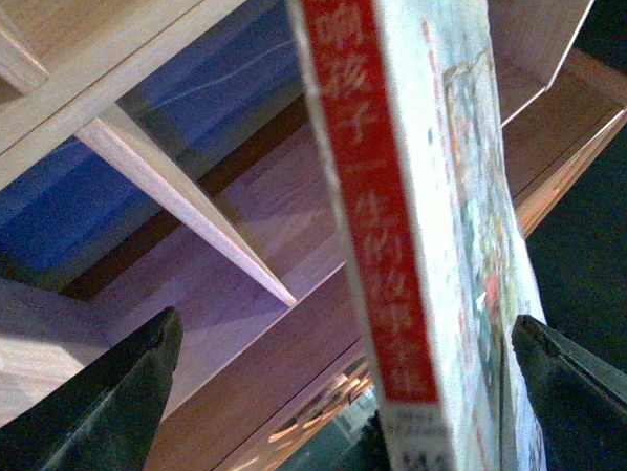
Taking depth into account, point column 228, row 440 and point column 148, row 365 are 33 in apart.
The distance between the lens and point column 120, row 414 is 3 in.
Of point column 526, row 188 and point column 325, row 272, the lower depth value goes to point column 325, row 272.
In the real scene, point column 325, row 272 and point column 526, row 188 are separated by 19 in, point to point.
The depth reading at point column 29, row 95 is 8 in.
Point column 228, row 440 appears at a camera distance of 32 in.
